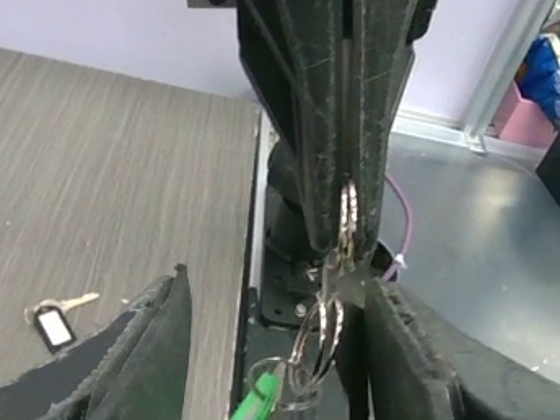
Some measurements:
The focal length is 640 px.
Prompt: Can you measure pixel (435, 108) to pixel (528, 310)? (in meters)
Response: As the crow flies, pixel (435, 108) to pixel (528, 310) is 0.34 m.

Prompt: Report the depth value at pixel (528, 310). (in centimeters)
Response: Pixel (528, 310) appears at a camera distance of 65 cm.

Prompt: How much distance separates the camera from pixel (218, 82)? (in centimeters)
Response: From the lens, pixel (218, 82) is about 85 cm away.

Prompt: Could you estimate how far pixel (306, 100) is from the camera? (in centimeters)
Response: Measured from the camera, pixel (306, 100) is 15 cm away.

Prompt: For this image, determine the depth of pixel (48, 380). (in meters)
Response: Seen from the camera, pixel (48, 380) lies at a depth of 0.09 m.

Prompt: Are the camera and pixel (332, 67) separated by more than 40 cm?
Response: no

